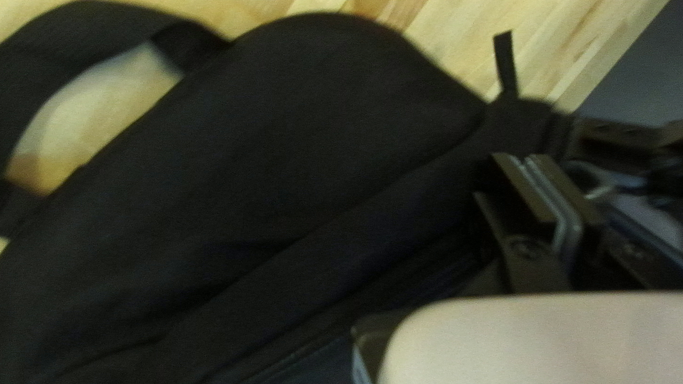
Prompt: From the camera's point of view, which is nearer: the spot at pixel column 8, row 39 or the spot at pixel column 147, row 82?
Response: the spot at pixel column 8, row 39

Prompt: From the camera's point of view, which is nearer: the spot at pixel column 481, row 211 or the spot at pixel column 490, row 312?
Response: the spot at pixel column 490, row 312

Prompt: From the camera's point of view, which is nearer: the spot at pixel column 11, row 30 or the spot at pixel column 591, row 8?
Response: the spot at pixel column 11, row 30

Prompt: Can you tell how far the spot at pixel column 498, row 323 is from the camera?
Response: 87 millimeters

